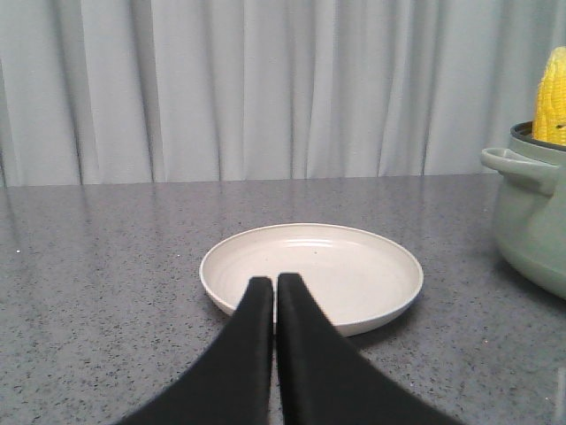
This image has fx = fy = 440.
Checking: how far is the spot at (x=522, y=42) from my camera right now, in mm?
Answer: It's roughly 761 millimeters from the lens.
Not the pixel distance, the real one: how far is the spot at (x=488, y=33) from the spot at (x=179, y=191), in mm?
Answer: Estimated: 575 millimeters.
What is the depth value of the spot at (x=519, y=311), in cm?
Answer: It's 37.2 centimeters away.
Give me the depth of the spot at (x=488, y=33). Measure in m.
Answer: 0.731 meters.
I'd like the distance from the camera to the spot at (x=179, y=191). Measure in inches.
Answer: Roughly 28.8 inches from the viewpoint.
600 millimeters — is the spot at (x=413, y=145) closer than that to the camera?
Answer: No.
